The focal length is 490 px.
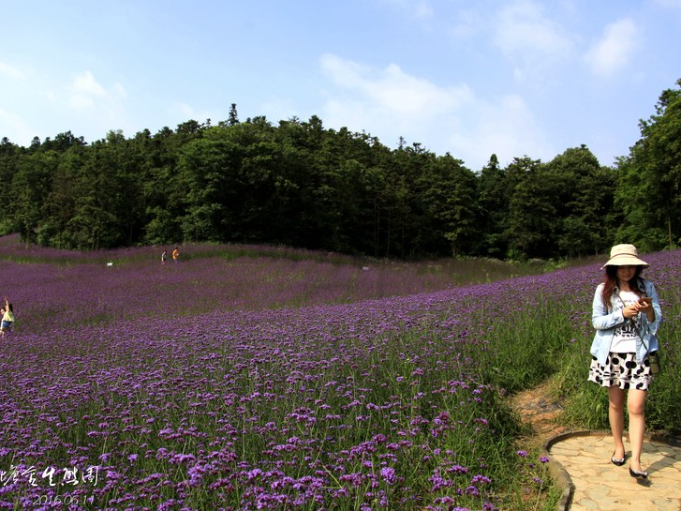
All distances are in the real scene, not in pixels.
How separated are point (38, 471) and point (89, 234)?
35260 mm

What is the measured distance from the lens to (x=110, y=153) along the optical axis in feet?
123

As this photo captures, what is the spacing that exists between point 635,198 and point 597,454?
107 ft

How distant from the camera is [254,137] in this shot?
39241mm

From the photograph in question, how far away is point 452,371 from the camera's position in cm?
465

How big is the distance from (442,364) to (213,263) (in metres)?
19.7

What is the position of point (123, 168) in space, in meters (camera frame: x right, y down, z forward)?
(-17.47, -7.00, 39.21)

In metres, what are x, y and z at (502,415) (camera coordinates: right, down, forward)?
(1.44, 1.43, 4.40)

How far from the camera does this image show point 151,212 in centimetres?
3806

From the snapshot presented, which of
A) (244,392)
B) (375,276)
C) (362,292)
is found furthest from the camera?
(375,276)

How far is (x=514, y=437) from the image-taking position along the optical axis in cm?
440

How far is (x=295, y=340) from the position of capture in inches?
229

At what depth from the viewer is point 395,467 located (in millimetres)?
3410

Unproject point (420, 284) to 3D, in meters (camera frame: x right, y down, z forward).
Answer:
(3.01, 1.10, 18.76)

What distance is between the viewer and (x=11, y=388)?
4.61 meters

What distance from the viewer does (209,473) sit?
8.98 feet

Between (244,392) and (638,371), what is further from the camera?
(244,392)

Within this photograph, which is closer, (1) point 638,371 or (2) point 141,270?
(1) point 638,371

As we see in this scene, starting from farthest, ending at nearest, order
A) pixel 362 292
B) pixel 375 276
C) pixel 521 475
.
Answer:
pixel 375 276 > pixel 362 292 > pixel 521 475

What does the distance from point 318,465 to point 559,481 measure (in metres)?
1.72

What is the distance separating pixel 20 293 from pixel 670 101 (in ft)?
105

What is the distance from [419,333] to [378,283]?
1250 cm

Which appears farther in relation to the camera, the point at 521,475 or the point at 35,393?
the point at 35,393
